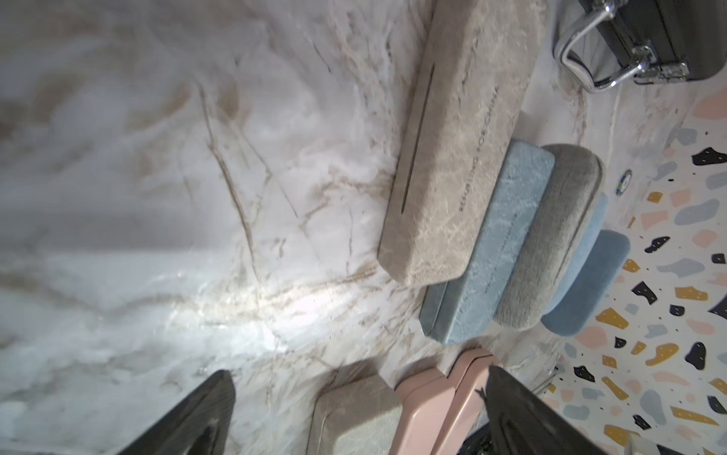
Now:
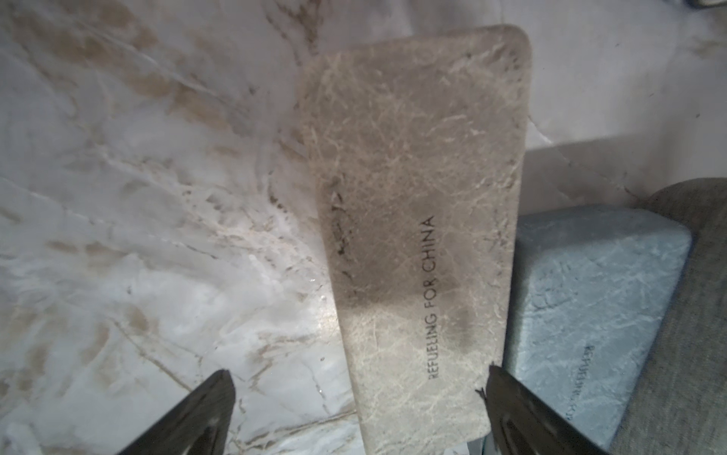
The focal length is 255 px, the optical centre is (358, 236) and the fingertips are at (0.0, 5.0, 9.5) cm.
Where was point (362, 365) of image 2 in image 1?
[439, 181]
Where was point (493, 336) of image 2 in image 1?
[489, 189]
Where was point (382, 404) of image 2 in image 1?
[434, 222]
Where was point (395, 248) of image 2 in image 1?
[481, 97]
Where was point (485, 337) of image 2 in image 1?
[487, 188]
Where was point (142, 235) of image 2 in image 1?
[282, 9]
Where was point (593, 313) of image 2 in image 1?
[522, 192]
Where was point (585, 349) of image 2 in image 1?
[514, 216]
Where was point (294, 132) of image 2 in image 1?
[417, 4]
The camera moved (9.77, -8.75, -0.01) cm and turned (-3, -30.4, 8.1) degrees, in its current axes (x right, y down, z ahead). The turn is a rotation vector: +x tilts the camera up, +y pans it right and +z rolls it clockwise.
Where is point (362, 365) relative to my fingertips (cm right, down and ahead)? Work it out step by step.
Same point in image 1: (439, 181)
Lens distortion: small
Without the rotation = (439, 181) rotated by (3, 30.4, -8.1) degrees = (628, 112)
Parallax in x = 628 − 362 = 266 px
Pixels from centre = 628 − 358 = 270 px
Depth = (focal length × move right − pixels from centre × move ahead) ÷ parallax = (255 × 9.77 − 270 × (-0.01)) ÷ 266 = (2491.35 − (-2.7)) ÷ 266 = 2494.05 ÷ 266 = 9.4 cm
Right of the camera ≈ 0.2 cm
Down from the camera ≈ 4.4 cm
Offset = (right, down, depth) − fingertips = (0.2, 4.4, 9.4) − (0.0, 5.0, 9.5) = (0.2, -0.6, -0.1) cm
Between the fingers? yes
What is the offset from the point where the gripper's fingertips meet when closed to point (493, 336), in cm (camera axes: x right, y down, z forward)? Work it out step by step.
Same point in image 1: (489, 189)
Lens distortion: small
Without the rotation = (489, 189) rotated by (3, 30.4, -8.1) degrees = (747, 95)
Parallax in x = 747 − 493 = 254 px
Pixels from centre = 747 − 358 = 389 px
Depth = (focal length × move right − pixels from centre × move ahead) ÷ parallax = (255 × 9.77 − 389 × (-0.01)) ÷ 254 = (2491.35 − (-3.89)) ÷ 254 = 2495.24 ÷ 254 = 9.8 cm
Right of the camera ≈ 5.2 cm
Down from the camera ≈ 3.6 cm
Offset = (right, down, depth) − fingertips = (5.2, 3.6, 9.8) − (0.0, 5.0, 9.5) = (5.2, -1.4, 0.3) cm
Between the fingers? no
